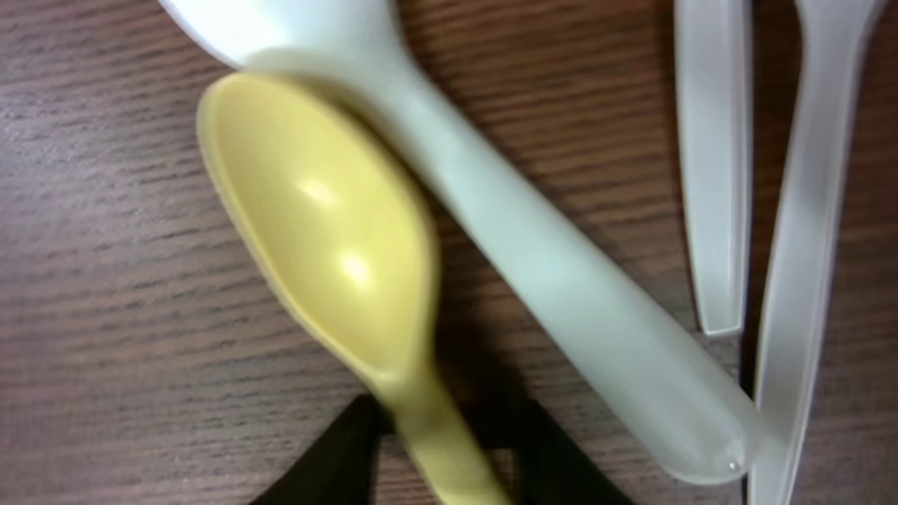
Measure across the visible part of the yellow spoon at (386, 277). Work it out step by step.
Physical size ≈ 2.8 cm
Endpoints: (304, 326), (435, 249)
Size in the image = √((435 - 304)² + (326 - 249)²) = 152 px
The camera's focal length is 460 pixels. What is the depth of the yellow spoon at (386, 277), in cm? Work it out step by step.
Depth = focal length × physical size / size in the image = 460 × 2.8 / 152 = 8.5 cm
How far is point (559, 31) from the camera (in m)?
0.080
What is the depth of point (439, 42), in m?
0.081
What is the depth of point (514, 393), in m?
0.097
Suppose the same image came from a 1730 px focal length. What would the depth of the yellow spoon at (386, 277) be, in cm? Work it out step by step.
Depth = focal length × physical size / size in the image = 1730 × 2.8 / 152 = 31.9 cm
